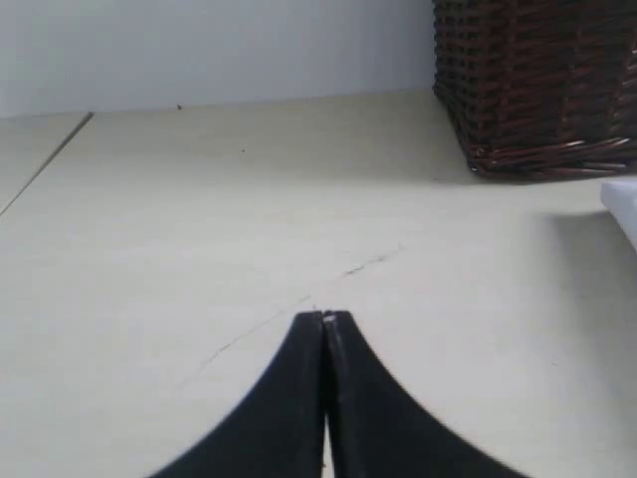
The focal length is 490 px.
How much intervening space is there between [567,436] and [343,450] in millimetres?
251

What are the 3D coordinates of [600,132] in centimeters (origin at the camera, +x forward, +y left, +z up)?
(42.8, -24.5, 7.3)

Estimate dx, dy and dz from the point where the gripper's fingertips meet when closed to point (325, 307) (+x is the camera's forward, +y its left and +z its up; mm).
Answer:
(237, -5, -34)

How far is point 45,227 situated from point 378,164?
1.099 ft

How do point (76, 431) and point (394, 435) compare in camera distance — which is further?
point (76, 431)

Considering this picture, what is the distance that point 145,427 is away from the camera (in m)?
0.29

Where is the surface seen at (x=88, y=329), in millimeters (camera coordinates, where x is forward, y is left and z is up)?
(362, 168, -82)

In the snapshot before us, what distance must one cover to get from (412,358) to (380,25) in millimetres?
443

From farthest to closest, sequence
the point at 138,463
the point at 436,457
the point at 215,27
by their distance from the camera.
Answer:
the point at 215,27 → the point at 138,463 → the point at 436,457

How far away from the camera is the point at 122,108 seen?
2.286 ft

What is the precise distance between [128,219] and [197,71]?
270 millimetres

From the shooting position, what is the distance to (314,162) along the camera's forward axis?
1.742 ft

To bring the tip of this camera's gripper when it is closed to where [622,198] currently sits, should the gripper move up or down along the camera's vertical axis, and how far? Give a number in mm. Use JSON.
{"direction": "up", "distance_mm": 46}

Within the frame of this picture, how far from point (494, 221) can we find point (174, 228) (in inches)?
11.20

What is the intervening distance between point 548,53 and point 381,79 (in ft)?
0.94

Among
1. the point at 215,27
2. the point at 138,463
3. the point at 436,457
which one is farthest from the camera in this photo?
the point at 215,27

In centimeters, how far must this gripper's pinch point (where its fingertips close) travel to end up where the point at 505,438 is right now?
19.7

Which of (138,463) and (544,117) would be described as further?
(544,117)

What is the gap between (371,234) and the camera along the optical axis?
0.42 meters

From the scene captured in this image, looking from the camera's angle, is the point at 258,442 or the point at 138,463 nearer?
the point at 258,442

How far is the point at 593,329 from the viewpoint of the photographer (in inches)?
12.50

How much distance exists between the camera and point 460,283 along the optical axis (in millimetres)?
362

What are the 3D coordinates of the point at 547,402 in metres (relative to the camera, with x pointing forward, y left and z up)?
(0.280, -0.131, -0.105)

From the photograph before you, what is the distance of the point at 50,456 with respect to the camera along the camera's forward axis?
0.28 metres

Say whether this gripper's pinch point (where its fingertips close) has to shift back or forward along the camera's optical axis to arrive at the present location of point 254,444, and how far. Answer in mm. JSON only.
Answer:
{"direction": "back", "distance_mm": 54}

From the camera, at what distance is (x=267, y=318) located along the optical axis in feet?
1.16

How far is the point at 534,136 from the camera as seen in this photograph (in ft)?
1.42
